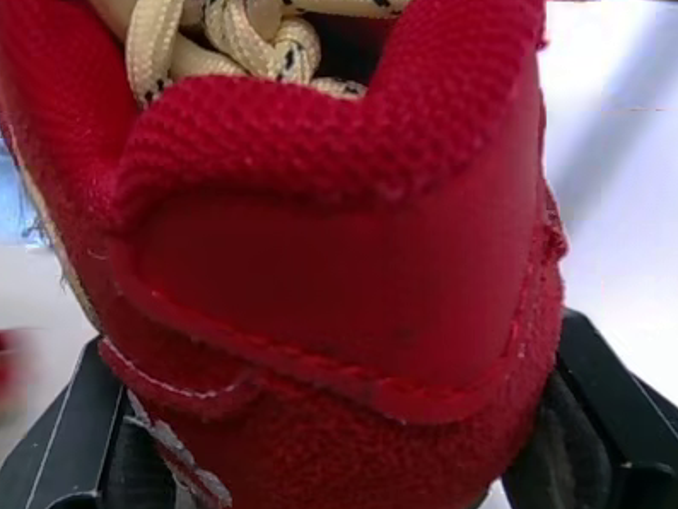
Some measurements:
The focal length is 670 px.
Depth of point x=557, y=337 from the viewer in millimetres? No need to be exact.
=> ~73 mm
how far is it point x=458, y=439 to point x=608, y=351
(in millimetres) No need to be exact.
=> ~24 mm
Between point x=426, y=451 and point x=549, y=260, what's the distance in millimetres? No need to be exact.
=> ~22 mm
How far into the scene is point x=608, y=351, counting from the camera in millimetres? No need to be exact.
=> ~78 mm
